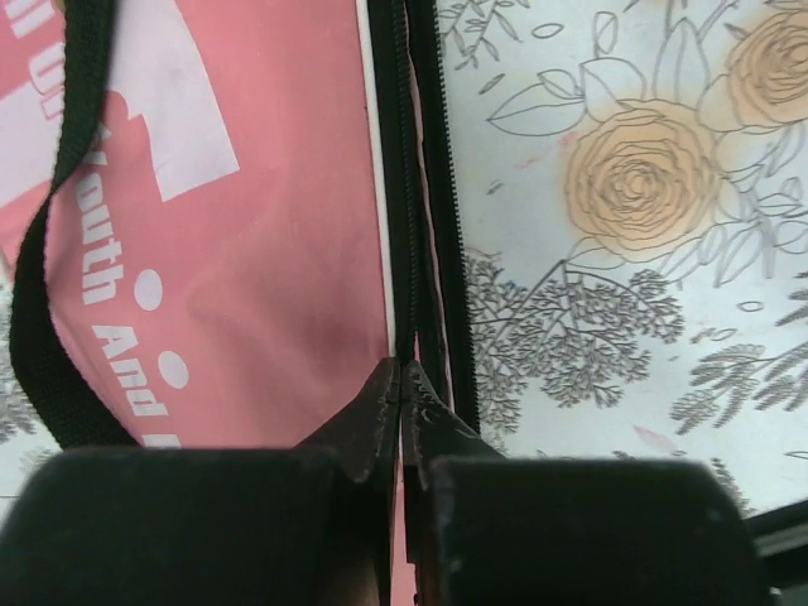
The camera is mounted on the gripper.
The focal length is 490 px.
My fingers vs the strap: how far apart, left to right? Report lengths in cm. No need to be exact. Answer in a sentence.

I need to move sideways to line up with the strap, and the move is 11 centimeters left.

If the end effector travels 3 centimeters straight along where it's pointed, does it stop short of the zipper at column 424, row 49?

yep

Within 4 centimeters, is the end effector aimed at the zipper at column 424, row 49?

nope

